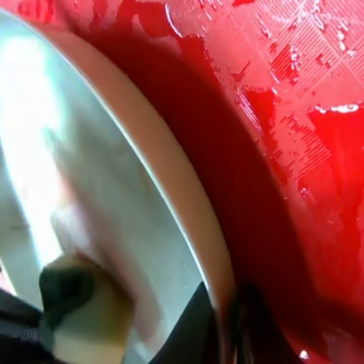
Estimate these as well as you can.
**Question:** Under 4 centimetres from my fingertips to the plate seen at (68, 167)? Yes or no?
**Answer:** no

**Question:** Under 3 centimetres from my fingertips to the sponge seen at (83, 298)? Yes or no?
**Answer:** no

